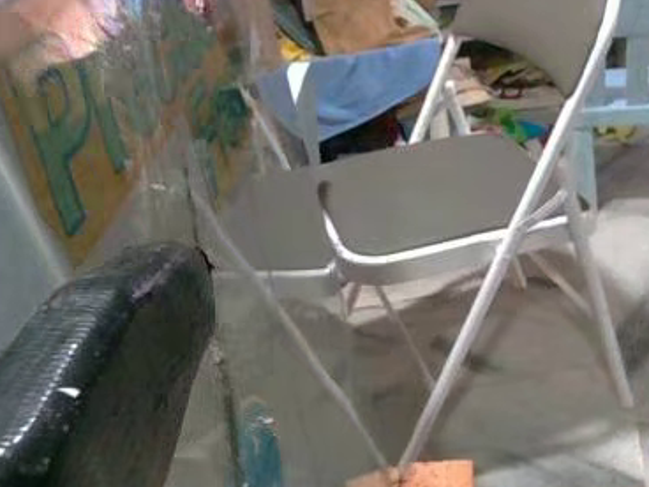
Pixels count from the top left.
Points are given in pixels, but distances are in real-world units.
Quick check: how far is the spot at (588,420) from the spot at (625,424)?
5.6 centimetres.
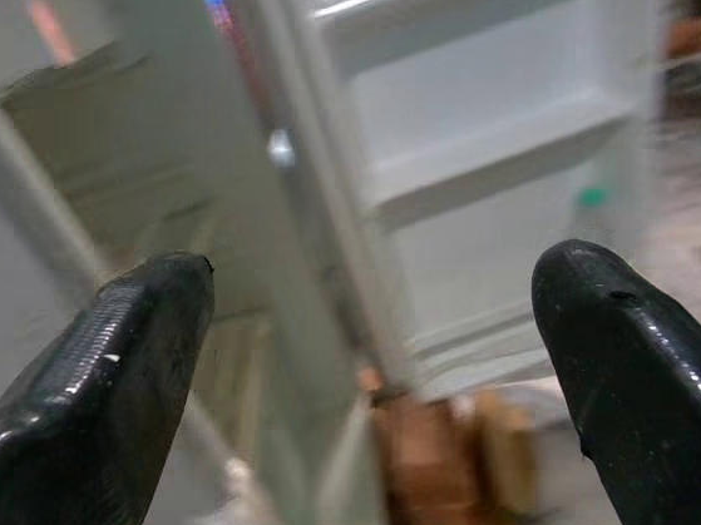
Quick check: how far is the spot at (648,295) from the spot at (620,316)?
0.6 centimetres.
